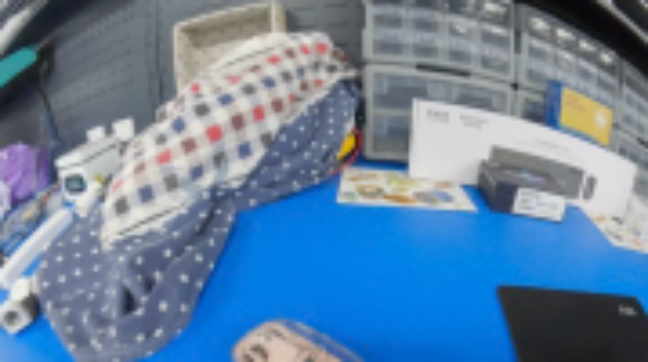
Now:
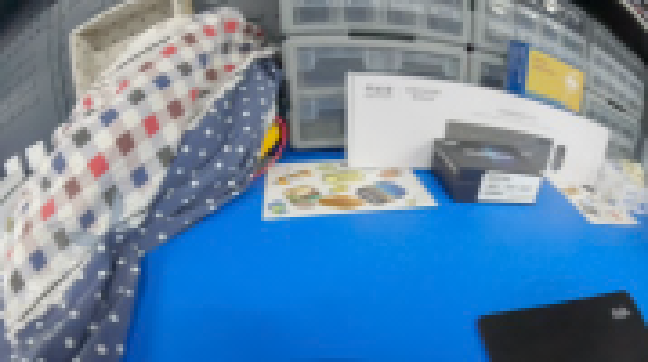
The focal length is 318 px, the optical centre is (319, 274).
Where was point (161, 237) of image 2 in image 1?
[251, 202]
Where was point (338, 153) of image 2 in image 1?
[402, 166]
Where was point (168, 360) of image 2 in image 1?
[250, 280]
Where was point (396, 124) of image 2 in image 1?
[450, 145]
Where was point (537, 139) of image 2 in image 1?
[570, 168]
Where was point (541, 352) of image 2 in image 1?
[548, 318]
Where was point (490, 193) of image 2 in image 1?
[523, 207]
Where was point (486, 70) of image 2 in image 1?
[529, 106]
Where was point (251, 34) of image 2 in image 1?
[337, 57]
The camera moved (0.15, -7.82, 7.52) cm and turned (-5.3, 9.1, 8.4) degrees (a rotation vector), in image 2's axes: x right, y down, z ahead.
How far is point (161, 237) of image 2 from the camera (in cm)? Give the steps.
Match in image 1: (251, 202)
Lens distortion: too large to triangulate
Estimated depth ~ 33.2 cm
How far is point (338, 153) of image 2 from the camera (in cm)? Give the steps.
Match in image 1: (402, 166)
Lens distortion: too large to triangulate
Estimated depth ~ 48.7 cm
